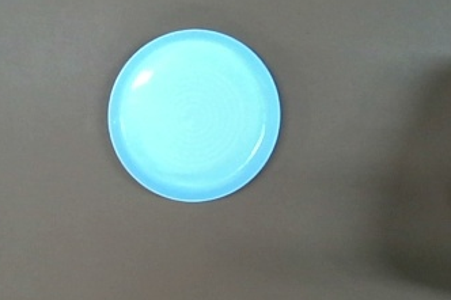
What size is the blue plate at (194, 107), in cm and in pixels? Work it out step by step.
Physical size ≈ 18.6 cm
Opposite edges: (194, 30), (194, 201)
Apparent size = 201 - 30 = 171 px
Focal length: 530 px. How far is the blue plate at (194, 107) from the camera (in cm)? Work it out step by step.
Depth = focal length × physical size / apparent size = 530 × 18.6 / 171 = 57.6 cm
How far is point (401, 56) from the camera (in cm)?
56.2
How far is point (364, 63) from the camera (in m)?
0.566
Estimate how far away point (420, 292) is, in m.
0.601
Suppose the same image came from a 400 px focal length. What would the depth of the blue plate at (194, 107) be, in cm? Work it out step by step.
Depth = focal length × physical size / apparent size = 400 × 18.6 / 171 = 43.5 cm
